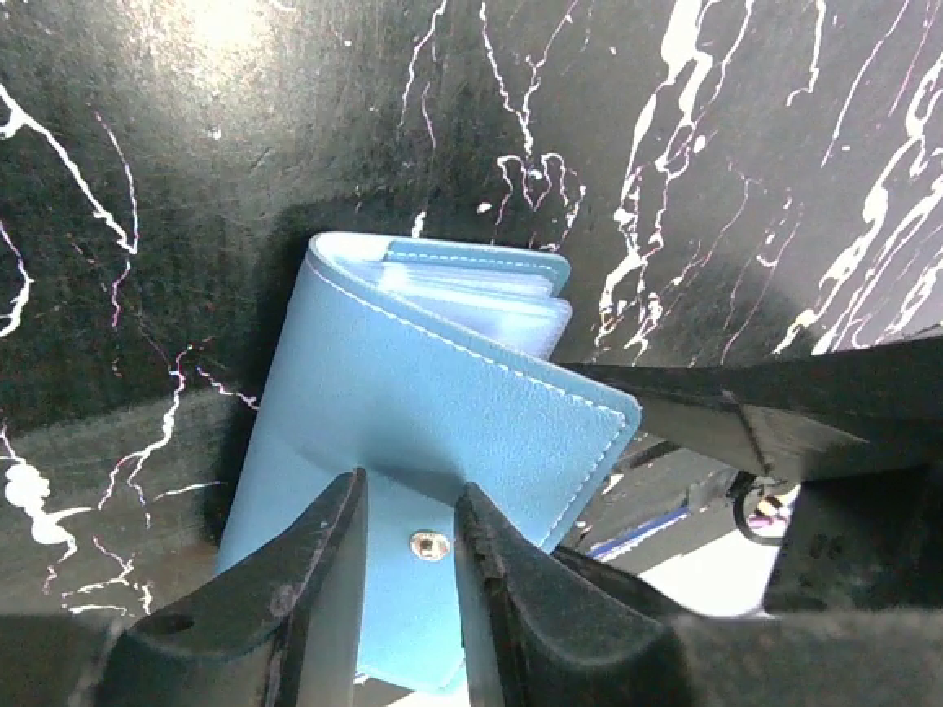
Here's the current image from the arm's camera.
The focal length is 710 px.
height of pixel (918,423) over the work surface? 9.2 cm
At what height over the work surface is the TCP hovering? 4.2 cm
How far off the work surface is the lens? 12.0 cm
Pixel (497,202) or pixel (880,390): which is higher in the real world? Pixel (880,390)
